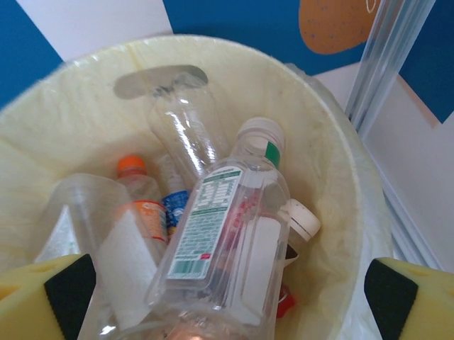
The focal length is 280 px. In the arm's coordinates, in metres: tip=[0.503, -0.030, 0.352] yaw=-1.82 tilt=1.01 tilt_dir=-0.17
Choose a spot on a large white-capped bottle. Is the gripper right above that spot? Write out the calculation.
Large white-capped bottle: pixel (227, 234)
Going straight down, the gripper lands at: (241, 289)
Offset right in the image ~ -0.007 m
Offset up in the image ~ 0.027 m
Image right, in the arm's axes = (cos(yaw), sin(yaw)) = (cos(-1.82), sin(-1.82)) = (-0.247, -0.969)
Image up, in the arm's axes = (-sin(yaw), cos(yaw)) = (0.969, -0.247)
Move = offset right * image right + offset up * image up = -0.007 * (-0.247, -0.969) + 0.027 * (0.969, -0.247) = (0.028, 0.000) m
Target = tip + move = (0.503, -0.030) + (0.028, 0.000) = (0.531, -0.030) m
Length of the move = sqrt(0.028**2 + 0.000**2) = 0.028 m
Lined up (within 0.02 m)? 0.028 >= 0.02, so no
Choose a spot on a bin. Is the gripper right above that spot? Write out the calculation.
Bin: pixel (71, 127)
Going straight down, the gripper lands at: (241, 289)
Offset right in the image ~ -0.137 m
Offset up in the image ~ 0.124 m
Image right, in the arm's axes = (cos(yaw), sin(yaw)) = (cos(-1.82), sin(-1.82)) = (-0.247, -0.969)
Image up, in the arm's axes = (-sin(yaw), cos(yaw)) = (0.969, -0.247)
Move = offset right * image right + offset up * image up = -0.137 * (-0.247, -0.969) + 0.124 * (0.969, -0.247) = (0.154, 0.102) m
Target = tip + move = (0.503, -0.030) + (0.154, 0.102) = (0.657, 0.072) m
Length of the move = sqrt(0.154**2 + 0.102**2) = 0.185 m
Lined up (within 0.02 m)? 0.185 >= 0.02, so no
